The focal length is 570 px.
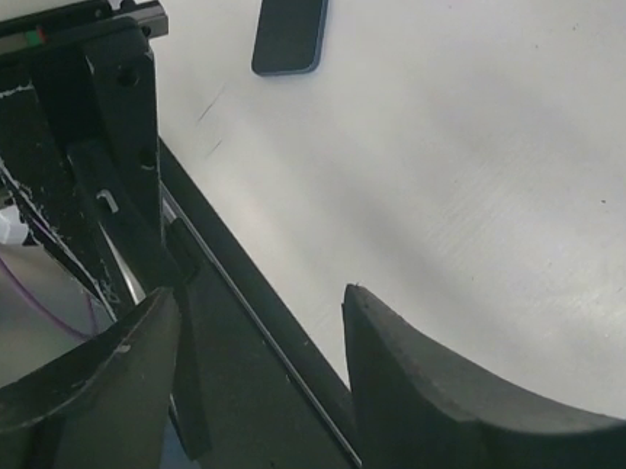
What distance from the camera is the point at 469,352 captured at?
16.84 inches

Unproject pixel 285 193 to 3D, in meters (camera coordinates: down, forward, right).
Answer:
(-0.037, 0.522, -0.026)

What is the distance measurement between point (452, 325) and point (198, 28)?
1.338ft

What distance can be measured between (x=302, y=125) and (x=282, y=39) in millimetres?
88

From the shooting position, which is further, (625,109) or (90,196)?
(625,109)

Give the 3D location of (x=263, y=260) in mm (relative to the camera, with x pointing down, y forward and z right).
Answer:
(24, 524, -46)

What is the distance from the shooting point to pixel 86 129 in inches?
7.70

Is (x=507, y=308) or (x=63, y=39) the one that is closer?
(x=63, y=39)

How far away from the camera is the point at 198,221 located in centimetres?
56.7

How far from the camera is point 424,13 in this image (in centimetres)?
48.2

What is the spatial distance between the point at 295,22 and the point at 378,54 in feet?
0.30

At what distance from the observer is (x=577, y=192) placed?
409 mm

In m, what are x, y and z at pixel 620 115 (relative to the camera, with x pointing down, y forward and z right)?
(-0.082, 0.404, 0.210)

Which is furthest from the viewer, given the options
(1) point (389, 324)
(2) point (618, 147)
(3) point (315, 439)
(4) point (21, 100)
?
(3) point (315, 439)

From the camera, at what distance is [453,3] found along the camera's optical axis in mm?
471

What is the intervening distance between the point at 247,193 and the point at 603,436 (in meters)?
0.51

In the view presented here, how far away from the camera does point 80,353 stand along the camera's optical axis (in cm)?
9.5

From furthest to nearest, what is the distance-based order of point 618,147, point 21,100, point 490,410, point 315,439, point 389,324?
point 315,439, point 618,147, point 21,100, point 389,324, point 490,410

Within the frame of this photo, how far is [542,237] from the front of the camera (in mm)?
416

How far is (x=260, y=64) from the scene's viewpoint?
0.54 m

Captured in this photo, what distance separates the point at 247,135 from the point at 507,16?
0.25 m

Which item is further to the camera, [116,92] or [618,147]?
[618,147]

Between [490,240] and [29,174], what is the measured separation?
33.6 centimetres
